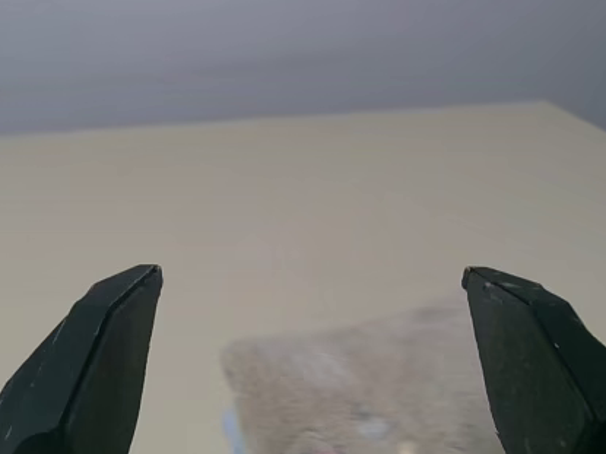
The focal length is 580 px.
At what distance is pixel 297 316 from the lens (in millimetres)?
420

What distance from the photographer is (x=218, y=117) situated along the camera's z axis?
3.164ft

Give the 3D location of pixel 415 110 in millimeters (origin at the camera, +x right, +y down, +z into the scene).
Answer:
(191, -200, 1006)

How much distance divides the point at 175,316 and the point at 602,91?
86.7cm

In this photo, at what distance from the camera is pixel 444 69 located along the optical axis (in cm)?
95.6

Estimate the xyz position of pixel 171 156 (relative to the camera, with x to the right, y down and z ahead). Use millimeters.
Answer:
(-189, -100, 809)

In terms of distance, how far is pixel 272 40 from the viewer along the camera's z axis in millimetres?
924

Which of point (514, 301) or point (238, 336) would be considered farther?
point (238, 336)

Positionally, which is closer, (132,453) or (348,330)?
(132,453)

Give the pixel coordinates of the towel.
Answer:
(373, 402)

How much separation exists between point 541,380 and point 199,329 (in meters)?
0.333

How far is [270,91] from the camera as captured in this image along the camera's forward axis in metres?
0.953

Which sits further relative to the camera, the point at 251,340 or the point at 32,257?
the point at 32,257

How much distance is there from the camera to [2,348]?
38.4 cm

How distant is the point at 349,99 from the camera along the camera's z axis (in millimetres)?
965

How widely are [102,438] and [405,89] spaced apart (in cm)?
93.7

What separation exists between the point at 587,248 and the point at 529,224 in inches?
2.49

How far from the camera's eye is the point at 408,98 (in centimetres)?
97.0
